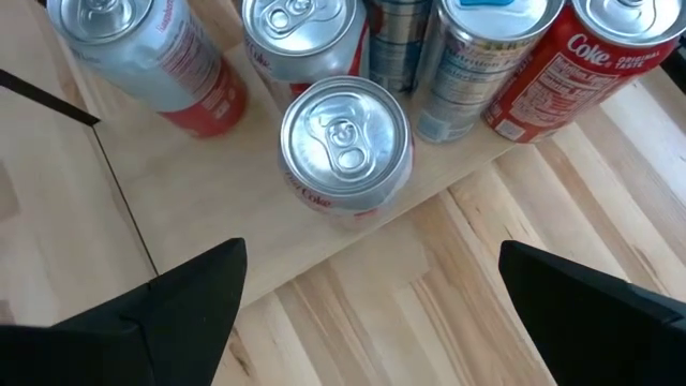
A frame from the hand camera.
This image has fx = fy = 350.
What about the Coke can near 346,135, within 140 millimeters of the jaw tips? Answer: yes
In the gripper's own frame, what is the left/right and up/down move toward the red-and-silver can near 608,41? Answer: 10.4 centimeters to the right, 6.5 centimeters up
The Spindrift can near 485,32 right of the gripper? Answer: yes
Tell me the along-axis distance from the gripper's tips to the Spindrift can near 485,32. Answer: 6.2 centimeters
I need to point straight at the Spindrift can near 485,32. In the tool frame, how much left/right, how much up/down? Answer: 4.6 centimeters to the right, 6.8 centimeters up
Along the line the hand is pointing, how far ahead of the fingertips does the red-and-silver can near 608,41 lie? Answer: 7.0 centimeters
